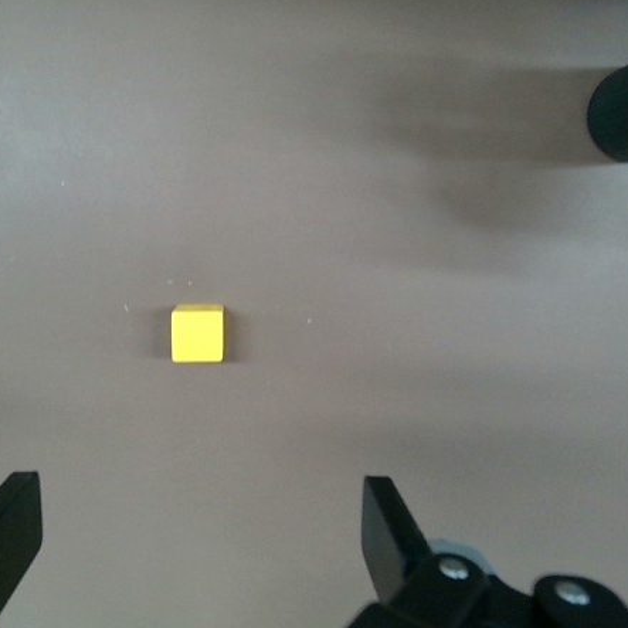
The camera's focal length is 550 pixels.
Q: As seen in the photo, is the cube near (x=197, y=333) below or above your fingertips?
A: Above.
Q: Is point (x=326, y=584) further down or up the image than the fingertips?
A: Down.
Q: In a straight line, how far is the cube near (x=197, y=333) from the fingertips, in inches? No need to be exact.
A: 15 inches.
